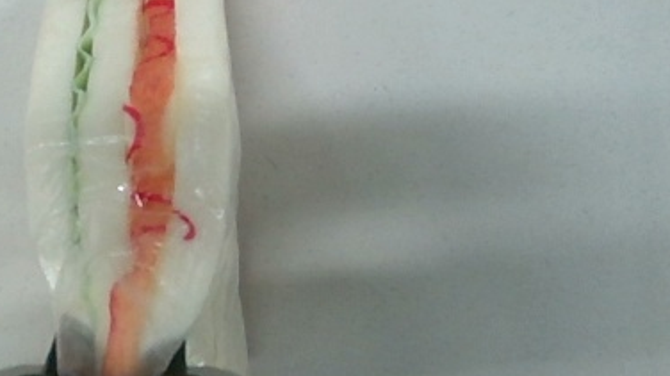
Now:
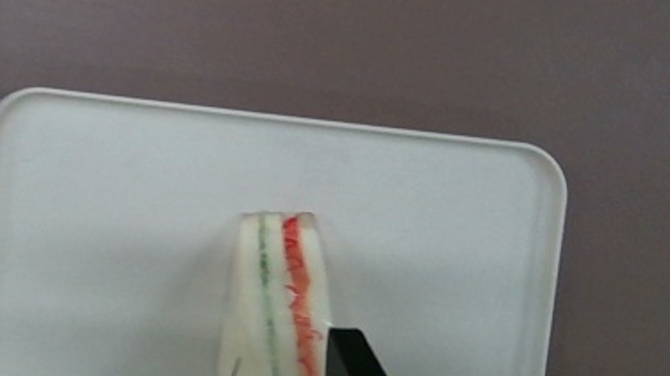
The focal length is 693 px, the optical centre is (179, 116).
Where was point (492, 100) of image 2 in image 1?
out of view
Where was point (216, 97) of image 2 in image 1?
out of view
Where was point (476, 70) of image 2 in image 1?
out of view
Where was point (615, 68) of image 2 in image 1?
out of view
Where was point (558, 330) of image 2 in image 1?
out of view
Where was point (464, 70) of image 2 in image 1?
out of view
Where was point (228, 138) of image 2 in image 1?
out of view
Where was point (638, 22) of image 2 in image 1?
out of view
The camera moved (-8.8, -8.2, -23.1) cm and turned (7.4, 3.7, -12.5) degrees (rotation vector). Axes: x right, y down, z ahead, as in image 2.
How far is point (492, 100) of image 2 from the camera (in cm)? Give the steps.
In image 1: out of view, so can't triangulate
Depth by eye ≈ 45.3 cm
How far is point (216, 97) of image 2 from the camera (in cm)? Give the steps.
In image 1: out of view, so can't triangulate
Depth by eye ≈ 44.8 cm
